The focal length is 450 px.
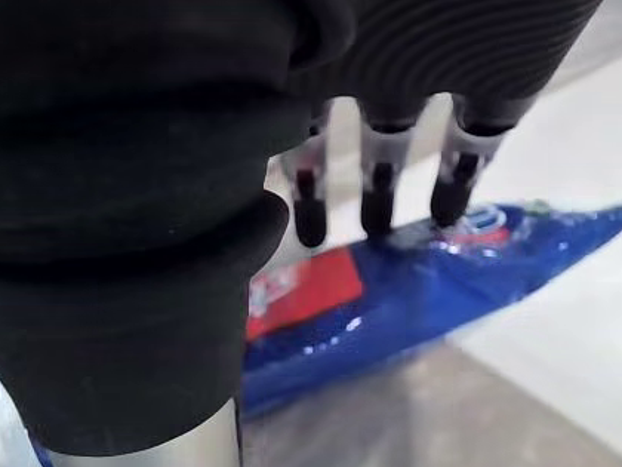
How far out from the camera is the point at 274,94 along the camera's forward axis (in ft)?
0.175

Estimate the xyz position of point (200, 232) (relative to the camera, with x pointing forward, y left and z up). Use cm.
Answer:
(5.4, 1.3, 0.0)

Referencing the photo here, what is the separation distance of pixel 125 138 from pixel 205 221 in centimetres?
1.3

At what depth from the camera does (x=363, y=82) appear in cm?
7.6

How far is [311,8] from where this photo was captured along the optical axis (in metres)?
0.050

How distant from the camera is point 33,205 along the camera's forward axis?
0.145ft

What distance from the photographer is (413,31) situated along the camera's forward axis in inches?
2.56

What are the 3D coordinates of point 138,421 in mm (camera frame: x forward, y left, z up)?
(59, 23, -25)

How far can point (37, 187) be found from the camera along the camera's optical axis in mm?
43

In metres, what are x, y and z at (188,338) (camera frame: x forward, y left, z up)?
(0.056, 0.015, -0.013)

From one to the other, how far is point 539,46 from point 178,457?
0.080m

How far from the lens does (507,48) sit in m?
0.066

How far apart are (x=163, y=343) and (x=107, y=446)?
19mm

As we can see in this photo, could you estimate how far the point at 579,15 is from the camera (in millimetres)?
63

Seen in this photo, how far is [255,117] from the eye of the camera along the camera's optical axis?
5.1cm

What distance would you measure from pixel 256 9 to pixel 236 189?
0.061 feet
